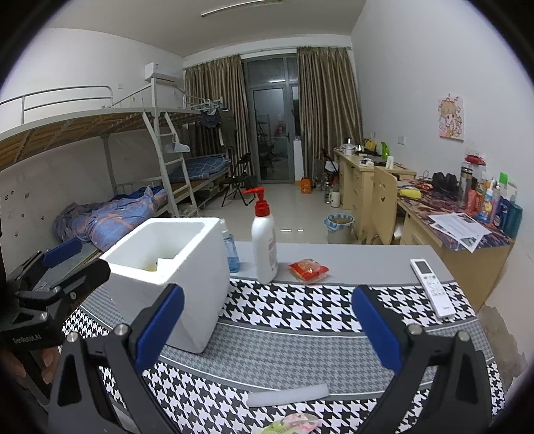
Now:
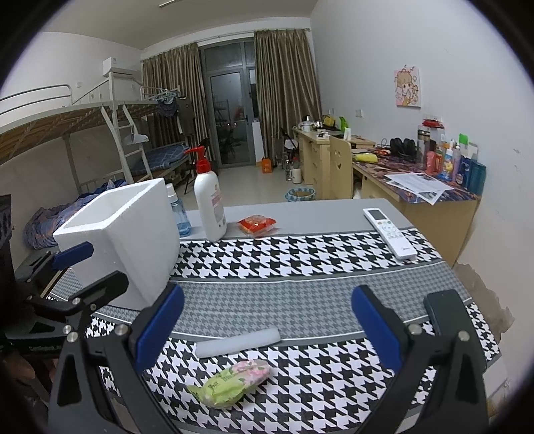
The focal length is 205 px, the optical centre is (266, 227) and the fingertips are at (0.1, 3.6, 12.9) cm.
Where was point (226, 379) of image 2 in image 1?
[279, 432]
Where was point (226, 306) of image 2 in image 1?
[278, 358]
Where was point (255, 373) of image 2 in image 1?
[306, 428]
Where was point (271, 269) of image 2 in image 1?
[323, 322]
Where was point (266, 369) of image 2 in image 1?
[316, 423]
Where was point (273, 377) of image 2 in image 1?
[317, 427]
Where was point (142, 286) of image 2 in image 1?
[193, 331]
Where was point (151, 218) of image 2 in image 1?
[207, 262]
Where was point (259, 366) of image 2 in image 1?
[309, 420]
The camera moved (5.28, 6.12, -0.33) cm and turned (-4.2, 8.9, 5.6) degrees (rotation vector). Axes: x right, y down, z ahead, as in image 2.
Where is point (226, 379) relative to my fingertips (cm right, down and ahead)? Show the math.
In image 1: (279, 432)
Lens distortion: too large to triangulate
Depth ≈ 15.7 cm
Right of the camera ≈ -4.0 cm
Down from the camera ≈ 14.8 cm
From the fingertips = (right, down, depth) - fingertips = (-4.0, 14.8, 15.7) - (0.1, 3.6, 12.9) = (-4.1, 11.2, 2.8) cm
If I closed now, would that point be between the fingertips? no
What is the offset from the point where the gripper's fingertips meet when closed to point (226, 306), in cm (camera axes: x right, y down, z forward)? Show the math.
In image 1: (278, 358)
Lens distortion: too large to triangulate
Depth ≈ 28.5 cm
Right of the camera ≈ -6.0 cm
Down from the camera ≈ 11.8 cm
From the fingertips = (right, down, depth) - fingertips = (-6.0, 11.8, 28.5) - (0.1, 3.6, 12.9) = (-6.1, 8.2, 15.6) cm
If I closed now, would that point be between the fingertips? no
